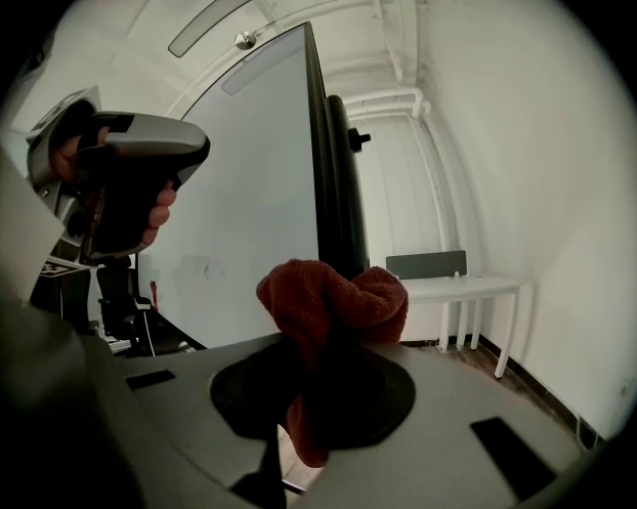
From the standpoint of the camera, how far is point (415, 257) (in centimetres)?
136.9

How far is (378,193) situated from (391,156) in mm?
522

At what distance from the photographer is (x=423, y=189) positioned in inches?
56.81

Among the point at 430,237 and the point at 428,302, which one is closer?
the point at 428,302

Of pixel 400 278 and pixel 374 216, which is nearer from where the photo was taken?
pixel 400 278

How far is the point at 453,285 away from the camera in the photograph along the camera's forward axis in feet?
3.110

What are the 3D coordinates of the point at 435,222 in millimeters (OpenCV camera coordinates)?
(1233, -332, 1393)

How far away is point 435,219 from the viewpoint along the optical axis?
4.569 ft

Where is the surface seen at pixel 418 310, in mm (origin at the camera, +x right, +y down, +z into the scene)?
(1049, 591, 1418)

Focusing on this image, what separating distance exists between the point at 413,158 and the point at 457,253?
3.841 feet

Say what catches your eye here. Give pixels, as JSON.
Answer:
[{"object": "bunched cloth", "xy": [335, 296]}, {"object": "office chair", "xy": [114, 296]}]

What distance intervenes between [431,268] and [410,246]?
0.316 metres

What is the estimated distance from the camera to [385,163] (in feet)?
5.247

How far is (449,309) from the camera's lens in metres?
1.246

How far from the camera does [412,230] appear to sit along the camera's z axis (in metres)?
1.482

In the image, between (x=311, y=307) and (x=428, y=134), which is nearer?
(x=311, y=307)

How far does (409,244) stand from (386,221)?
337mm

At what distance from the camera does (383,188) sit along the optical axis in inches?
63.10
